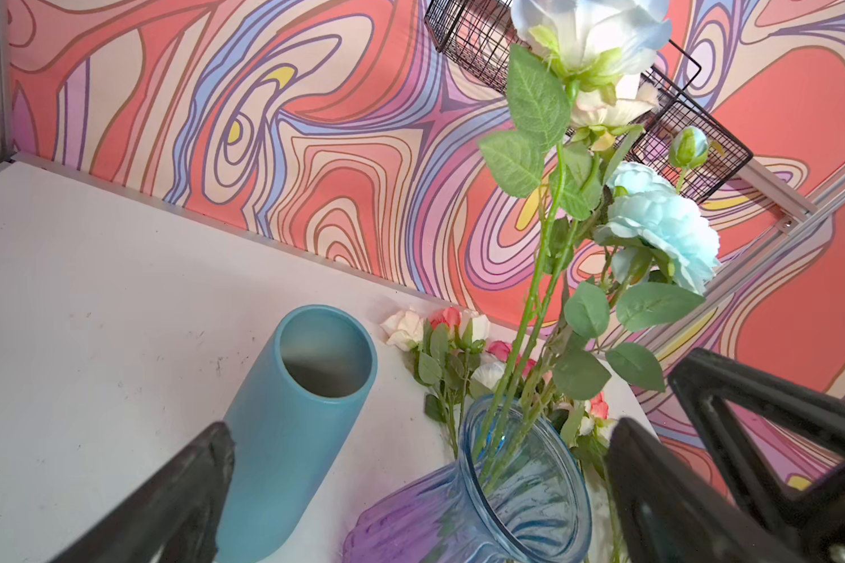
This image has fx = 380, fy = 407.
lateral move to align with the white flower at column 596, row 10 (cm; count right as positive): 10.0
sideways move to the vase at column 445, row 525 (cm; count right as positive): 2.1
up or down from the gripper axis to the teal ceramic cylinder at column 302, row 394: down
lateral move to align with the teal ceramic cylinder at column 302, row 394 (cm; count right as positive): -6.3
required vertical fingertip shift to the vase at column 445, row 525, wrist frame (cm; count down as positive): 20.3
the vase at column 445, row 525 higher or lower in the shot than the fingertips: lower
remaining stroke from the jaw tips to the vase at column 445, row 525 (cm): 8.7
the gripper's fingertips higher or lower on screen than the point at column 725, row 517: higher
